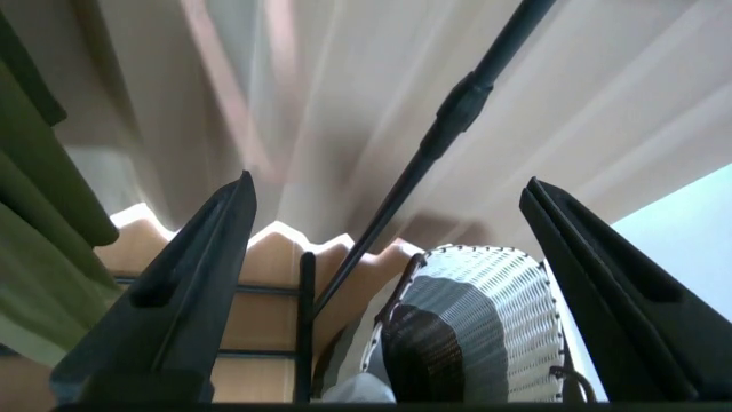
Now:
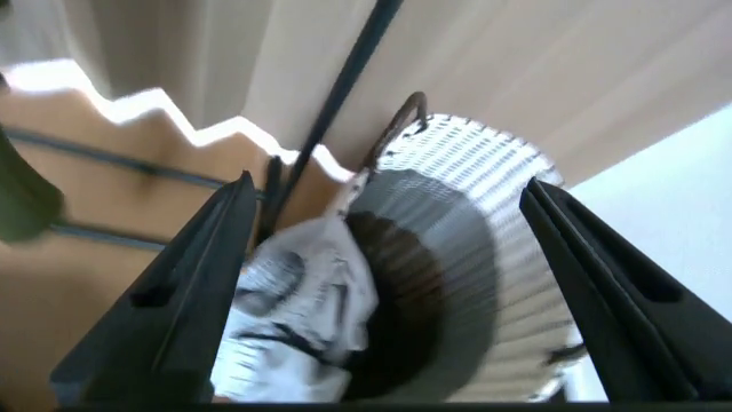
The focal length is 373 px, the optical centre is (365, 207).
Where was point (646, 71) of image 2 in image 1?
[616, 167]
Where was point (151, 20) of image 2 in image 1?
[201, 172]
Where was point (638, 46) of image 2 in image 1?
[604, 152]
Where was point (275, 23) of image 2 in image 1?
[297, 161]
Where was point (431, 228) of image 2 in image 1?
[445, 308]
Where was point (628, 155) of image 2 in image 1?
[618, 221]
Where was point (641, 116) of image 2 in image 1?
[621, 195]
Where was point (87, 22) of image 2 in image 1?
[153, 180]
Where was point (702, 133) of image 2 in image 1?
[678, 207]
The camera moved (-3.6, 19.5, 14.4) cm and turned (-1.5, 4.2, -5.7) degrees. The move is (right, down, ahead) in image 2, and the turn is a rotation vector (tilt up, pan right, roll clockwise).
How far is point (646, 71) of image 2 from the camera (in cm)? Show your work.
In image 1: (616, 167)
Lens distortion: small
Without the rotation = (616, 167) rotated by (1.5, -4.2, 5.7) degrees = (582, 182)
Shift in y = 182 - 71 = 111 px
Pixels from centre = 182 - 207 = -25 px
Depth = (focal length · move down - pixels from centre · move ahead) / shift = (373 · 19.5 - (-25) · 14.4) / 111 = (7273.5 - (-360)) / 111 = 7633.5 / 111 = 68.8 cm
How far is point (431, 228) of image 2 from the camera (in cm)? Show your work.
In image 1: (445, 308)
Lens distortion: small
Without the rotation = (445, 308) rotated by (1.5, -4.2, 5.7) degrees = (407, 302)
Shift in y = 302 - 228 = 74 px
Pixels from centre = 302 - 207 = 95 px
Depth = (focal length · move down - pixels from centre · move ahead) / shift = (373 · 19.5 - 95 · 14.4) / 74 = (7273.5 - 1368) / 74 = 5905.5 / 74 = 79.8 cm
